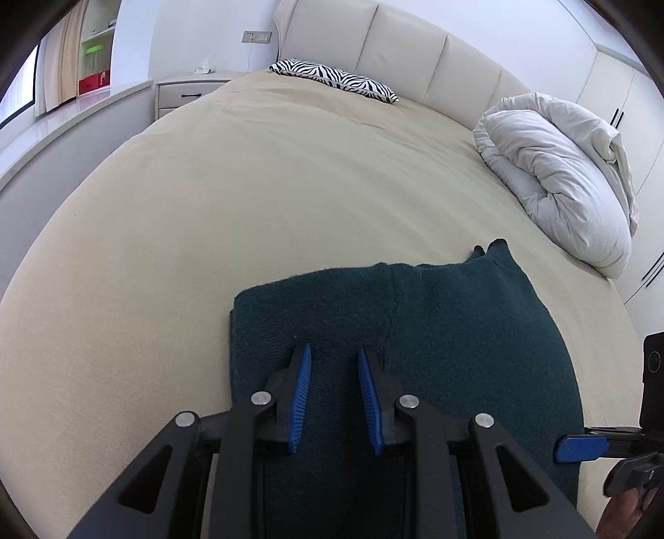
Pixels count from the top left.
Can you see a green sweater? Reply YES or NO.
YES

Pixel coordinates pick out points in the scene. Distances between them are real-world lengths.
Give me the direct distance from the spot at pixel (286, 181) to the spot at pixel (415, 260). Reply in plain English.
The spot at pixel (286, 181) and the spot at pixel (415, 260) sit about 138 mm from each other.

